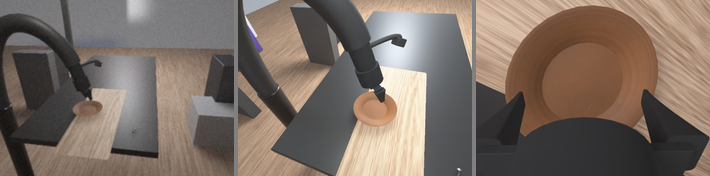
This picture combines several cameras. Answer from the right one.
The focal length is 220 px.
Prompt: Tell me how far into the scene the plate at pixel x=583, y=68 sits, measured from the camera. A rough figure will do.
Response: Looks like 0.21m.

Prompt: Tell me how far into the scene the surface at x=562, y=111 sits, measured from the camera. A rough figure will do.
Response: Looks like 0.22m.

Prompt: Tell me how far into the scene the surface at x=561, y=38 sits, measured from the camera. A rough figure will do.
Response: Looks like 0.19m.

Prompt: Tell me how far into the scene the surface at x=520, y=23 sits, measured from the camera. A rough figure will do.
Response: Looks like 0.18m.

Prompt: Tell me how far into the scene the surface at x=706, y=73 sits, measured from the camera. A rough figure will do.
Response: Looks like 0.28m.

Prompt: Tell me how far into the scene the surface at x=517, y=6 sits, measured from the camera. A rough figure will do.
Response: Looks like 0.18m.

